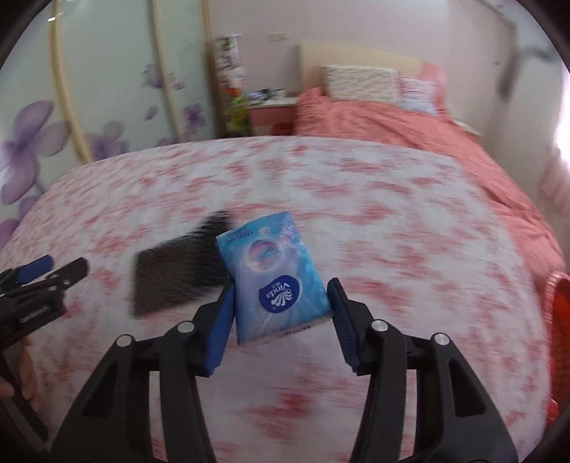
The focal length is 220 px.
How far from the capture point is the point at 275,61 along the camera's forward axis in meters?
1.612

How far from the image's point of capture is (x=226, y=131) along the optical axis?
2066 millimetres

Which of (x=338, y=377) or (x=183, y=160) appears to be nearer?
(x=338, y=377)

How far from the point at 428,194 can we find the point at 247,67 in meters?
2.177

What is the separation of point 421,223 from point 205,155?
1.119 feet

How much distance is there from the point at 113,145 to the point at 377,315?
1269mm

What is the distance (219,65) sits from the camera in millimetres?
1506

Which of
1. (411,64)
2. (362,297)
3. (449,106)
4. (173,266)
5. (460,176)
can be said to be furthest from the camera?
(449,106)

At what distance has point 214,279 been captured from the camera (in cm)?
17.4

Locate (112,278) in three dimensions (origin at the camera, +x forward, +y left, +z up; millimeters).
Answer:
(173, 178, -47)

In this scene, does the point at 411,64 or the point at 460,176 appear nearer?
the point at 460,176

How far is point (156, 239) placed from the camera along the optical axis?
0.209 metres

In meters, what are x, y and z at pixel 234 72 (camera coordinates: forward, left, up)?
(1.568, 0.449, 1.464)

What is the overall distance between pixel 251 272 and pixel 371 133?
3.909 feet

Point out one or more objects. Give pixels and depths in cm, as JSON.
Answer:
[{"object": "floral bed", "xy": [392, 228], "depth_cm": 20.3}, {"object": "blue rectangular plastic tissue pack", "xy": [273, 272], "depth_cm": 11.2}]

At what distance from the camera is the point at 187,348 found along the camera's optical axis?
63mm

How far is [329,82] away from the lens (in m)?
1.500

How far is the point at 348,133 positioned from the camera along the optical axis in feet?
3.380
